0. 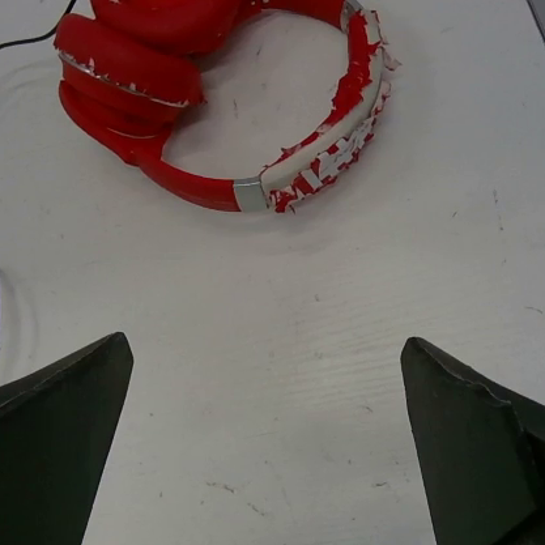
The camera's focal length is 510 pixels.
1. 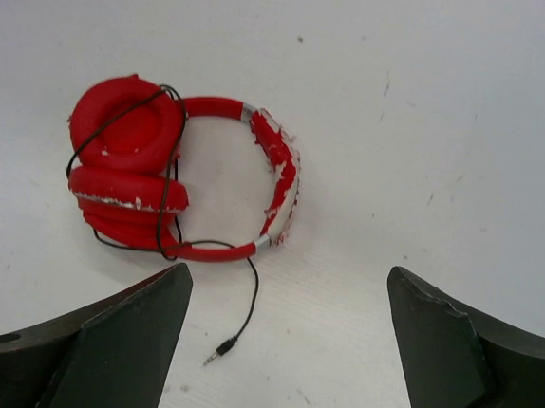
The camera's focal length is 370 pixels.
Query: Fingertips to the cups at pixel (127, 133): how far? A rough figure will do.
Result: 23 cm
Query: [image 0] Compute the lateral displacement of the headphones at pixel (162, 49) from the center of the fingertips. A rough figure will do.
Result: 7 cm left
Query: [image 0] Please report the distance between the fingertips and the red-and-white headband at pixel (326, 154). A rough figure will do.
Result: 15 cm
